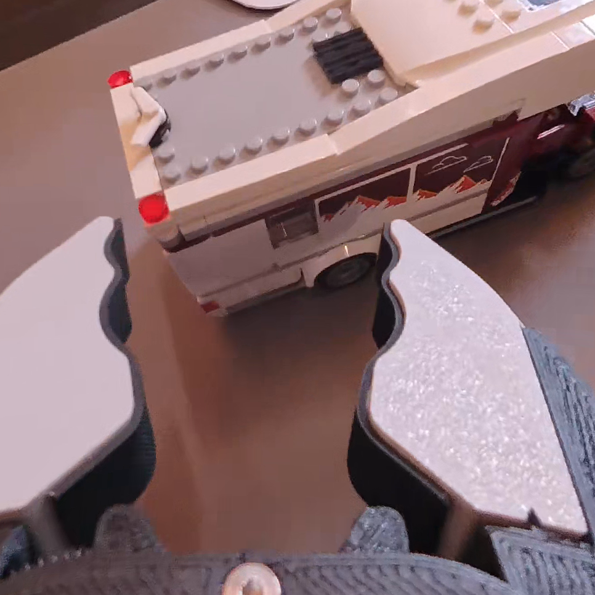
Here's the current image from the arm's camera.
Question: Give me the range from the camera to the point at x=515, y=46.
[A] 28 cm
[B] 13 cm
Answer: [B]

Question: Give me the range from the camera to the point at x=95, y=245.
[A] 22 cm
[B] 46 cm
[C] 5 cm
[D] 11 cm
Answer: [D]

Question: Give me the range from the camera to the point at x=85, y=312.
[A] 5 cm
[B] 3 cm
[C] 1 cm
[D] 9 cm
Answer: [D]

